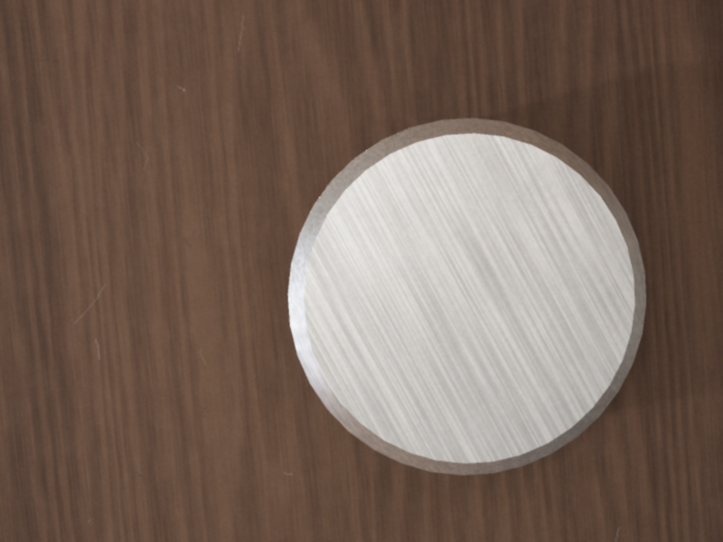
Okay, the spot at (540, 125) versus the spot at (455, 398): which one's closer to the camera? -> The spot at (455, 398).
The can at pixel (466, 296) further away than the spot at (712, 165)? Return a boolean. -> False
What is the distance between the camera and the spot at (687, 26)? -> ~22.7 centimeters.
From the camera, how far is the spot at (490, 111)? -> ~22.8 centimeters.
